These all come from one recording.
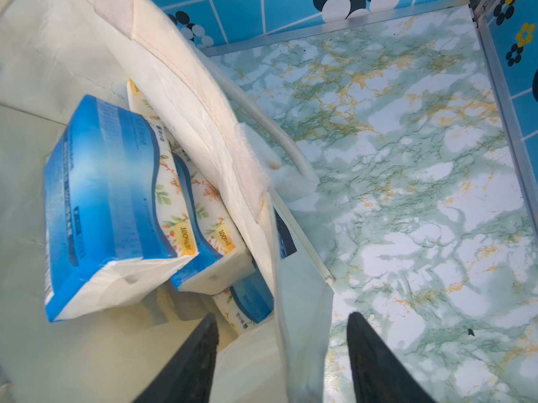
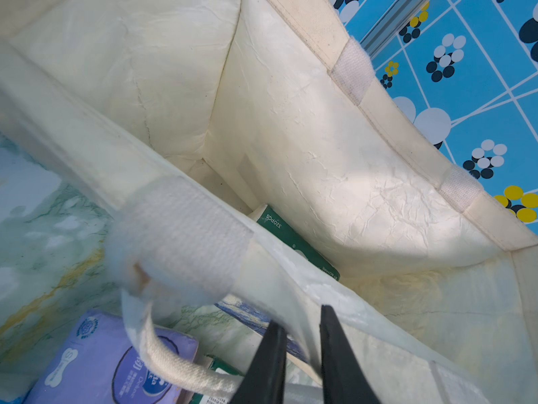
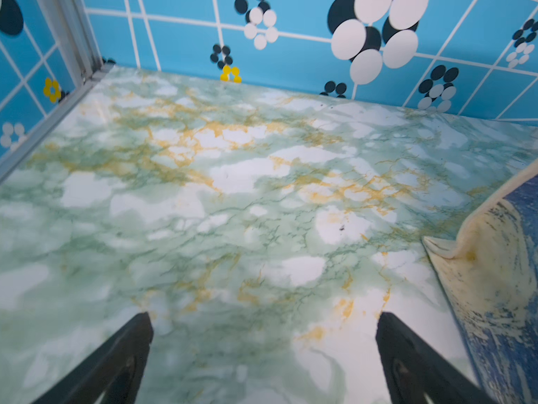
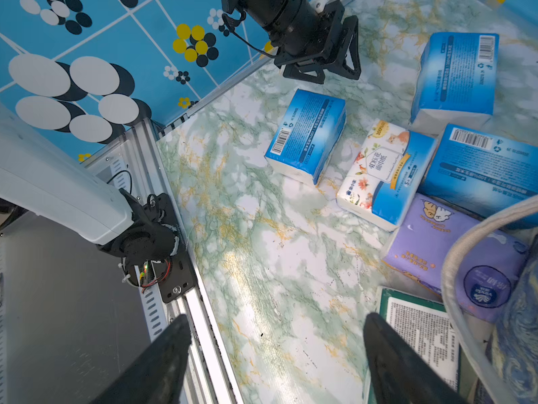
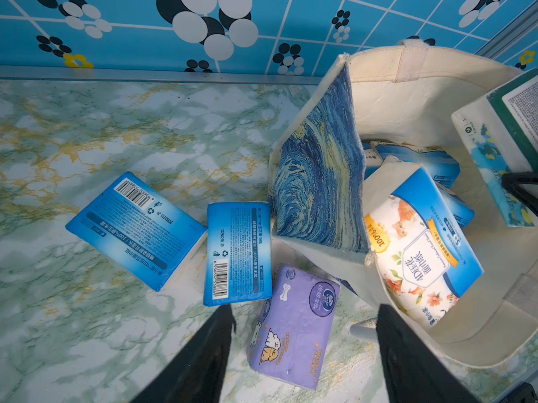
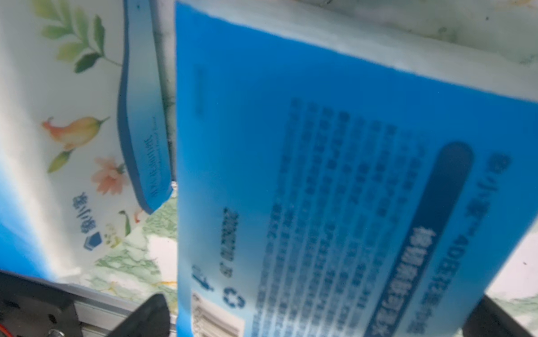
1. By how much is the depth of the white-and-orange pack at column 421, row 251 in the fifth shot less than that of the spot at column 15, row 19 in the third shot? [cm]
6.9 centimeters
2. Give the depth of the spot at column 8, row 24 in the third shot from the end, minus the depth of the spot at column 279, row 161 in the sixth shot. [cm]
27.6 centimeters
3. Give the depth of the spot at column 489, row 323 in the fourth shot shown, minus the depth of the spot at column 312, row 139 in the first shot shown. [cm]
-13.7 centimeters
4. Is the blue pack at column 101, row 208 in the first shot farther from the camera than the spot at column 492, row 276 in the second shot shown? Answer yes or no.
no
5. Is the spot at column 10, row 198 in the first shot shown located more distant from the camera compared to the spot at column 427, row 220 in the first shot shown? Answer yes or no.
no
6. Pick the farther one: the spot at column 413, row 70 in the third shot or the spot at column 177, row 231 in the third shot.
the spot at column 413, row 70 in the third shot
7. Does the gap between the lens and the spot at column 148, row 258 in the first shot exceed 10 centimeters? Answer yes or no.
yes
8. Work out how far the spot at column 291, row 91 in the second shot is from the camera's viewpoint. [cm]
18.1 centimeters
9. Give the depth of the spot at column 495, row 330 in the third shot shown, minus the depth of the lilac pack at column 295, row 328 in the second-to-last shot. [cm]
-13.7 centimeters
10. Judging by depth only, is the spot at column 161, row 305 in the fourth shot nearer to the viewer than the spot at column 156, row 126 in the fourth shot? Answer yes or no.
yes
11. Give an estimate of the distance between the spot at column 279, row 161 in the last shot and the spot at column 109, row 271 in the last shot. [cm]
20.4 centimeters
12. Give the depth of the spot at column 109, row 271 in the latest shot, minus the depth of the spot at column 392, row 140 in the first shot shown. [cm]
-14.5 centimeters
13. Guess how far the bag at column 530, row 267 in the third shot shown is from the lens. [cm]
17.3 centimeters
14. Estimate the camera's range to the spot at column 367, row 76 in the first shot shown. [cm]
39.7 centimeters
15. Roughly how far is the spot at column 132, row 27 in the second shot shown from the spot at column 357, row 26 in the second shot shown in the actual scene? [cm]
49.6 centimeters
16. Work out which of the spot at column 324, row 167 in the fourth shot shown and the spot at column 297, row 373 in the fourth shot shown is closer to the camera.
the spot at column 297, row 373 in the fourth shot shown
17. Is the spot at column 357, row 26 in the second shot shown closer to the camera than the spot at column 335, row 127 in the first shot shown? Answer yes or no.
no
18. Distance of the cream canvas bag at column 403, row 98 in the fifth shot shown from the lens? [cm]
23.9 centimeters
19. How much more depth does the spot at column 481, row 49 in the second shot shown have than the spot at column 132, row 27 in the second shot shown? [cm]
22.1 centimeters
